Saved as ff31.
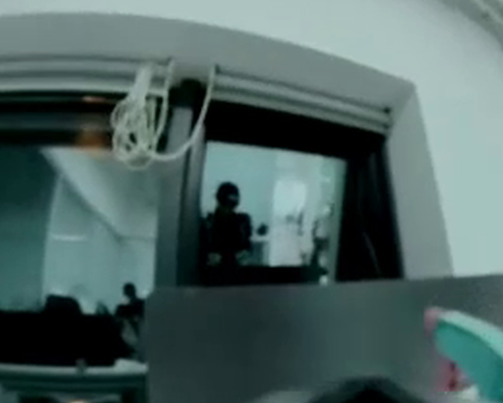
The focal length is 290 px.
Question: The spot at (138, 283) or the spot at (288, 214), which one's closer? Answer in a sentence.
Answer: That would be the spot at (138, 283).

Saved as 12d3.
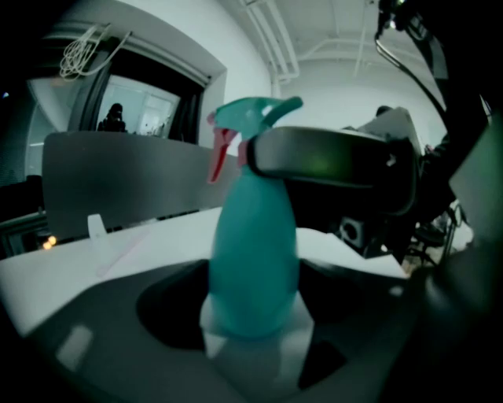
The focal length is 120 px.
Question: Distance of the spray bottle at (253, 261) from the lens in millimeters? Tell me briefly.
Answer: Estimated at 59 mm.

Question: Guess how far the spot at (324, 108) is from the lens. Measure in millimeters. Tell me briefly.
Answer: Maybe 1415 mm.

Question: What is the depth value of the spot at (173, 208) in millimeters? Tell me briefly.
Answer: Roughly 336 mm.

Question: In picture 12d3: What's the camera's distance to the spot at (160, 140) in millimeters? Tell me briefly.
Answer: Around 264 mm.

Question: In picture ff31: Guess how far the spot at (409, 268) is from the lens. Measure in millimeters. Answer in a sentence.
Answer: That's 893 mm.

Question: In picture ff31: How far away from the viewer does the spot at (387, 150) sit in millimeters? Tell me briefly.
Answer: 1092 mm, roughly.

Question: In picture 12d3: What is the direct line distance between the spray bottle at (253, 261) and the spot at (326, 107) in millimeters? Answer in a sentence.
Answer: I get 2329 mm.

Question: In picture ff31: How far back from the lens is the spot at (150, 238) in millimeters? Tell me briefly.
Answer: About 941 mm from the camera.

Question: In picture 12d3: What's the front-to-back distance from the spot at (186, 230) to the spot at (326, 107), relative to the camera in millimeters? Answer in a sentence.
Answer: The gap is 1116 mm.

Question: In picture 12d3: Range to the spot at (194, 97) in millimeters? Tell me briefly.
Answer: Approximately 699 mm.

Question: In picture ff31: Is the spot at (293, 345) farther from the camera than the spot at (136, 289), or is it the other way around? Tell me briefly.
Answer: Farther: the spot at (136, 289)

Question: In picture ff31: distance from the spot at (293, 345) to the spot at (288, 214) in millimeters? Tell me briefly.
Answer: Roughly 793 mm in a straight line.

